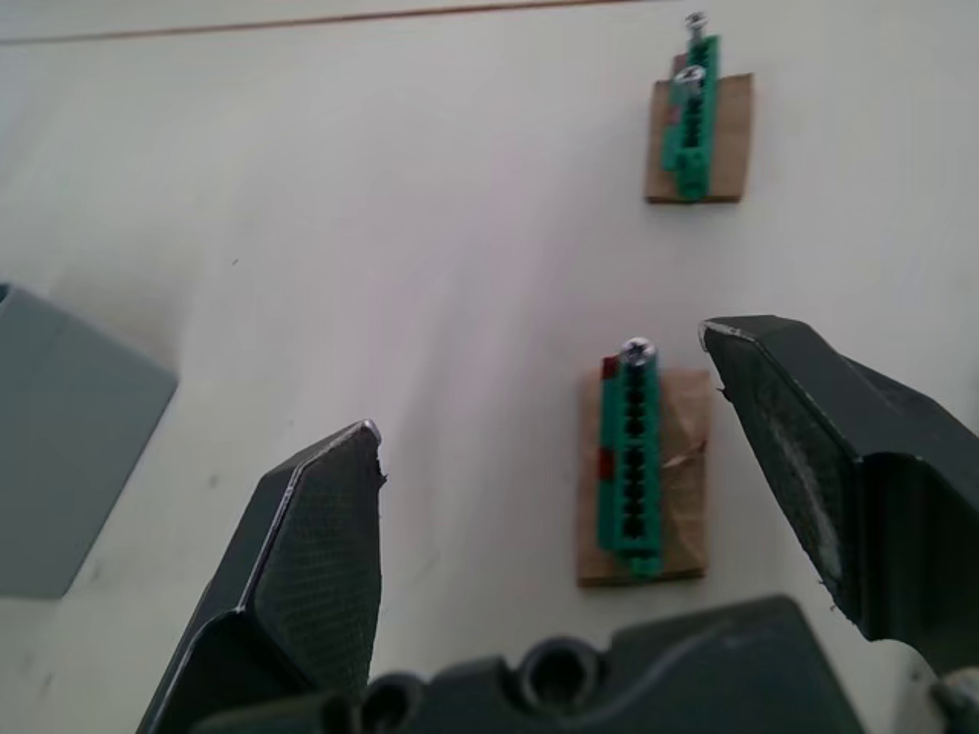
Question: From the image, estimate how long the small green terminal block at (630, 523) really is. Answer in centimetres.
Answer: 4.9

